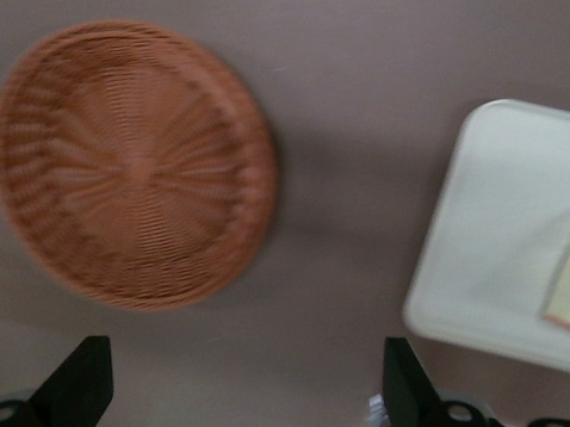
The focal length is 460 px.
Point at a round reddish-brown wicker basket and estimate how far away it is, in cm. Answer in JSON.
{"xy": [132, 154], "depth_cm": 49.5}
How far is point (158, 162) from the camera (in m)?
0.494
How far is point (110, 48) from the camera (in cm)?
44.3
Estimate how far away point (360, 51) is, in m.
0.448
